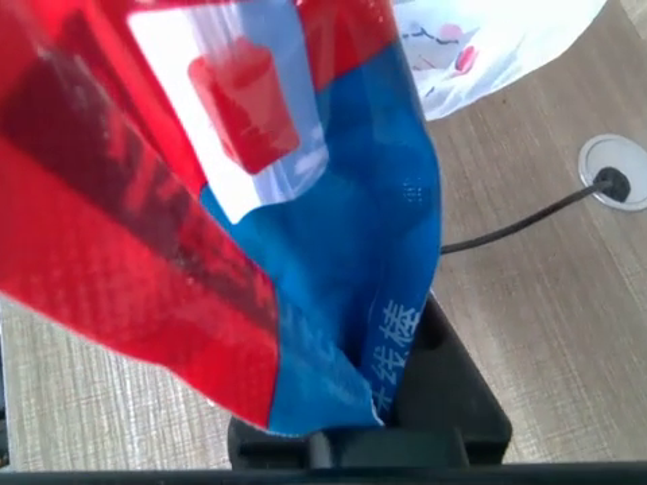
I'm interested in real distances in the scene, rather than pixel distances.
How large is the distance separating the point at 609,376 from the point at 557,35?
19.3cm

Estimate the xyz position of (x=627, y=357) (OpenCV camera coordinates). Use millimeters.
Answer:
(179, 68, 273)

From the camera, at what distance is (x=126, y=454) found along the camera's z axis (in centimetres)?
20.9

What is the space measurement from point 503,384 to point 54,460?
9.29 inches

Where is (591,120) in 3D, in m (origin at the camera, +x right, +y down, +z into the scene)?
(0.189, -0.087, 0.325)

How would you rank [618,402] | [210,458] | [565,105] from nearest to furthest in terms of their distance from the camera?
[210,458]
[618,402]
[565,105]

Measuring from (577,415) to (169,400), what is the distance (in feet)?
0.731

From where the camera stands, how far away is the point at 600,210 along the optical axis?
30.3 cm

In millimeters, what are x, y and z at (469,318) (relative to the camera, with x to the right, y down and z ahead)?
(84, 44, 262)

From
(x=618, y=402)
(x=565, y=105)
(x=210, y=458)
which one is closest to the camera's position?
(x=210, y=458)

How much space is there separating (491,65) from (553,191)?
98mm

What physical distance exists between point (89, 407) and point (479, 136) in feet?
0.927

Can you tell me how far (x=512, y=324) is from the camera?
266 millimetres

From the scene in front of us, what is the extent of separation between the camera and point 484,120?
30.8 centimetres

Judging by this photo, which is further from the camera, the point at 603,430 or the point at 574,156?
the point at 574,156

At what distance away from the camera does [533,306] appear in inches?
10.71

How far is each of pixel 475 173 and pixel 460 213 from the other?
0.032 metres

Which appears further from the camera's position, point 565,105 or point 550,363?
point 565,105

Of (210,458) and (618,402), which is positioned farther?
(618,402)

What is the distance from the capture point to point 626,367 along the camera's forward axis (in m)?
0.271

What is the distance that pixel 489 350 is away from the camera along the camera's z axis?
259 mm

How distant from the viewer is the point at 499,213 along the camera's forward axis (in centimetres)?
28.7

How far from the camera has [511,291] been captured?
27.2 cm
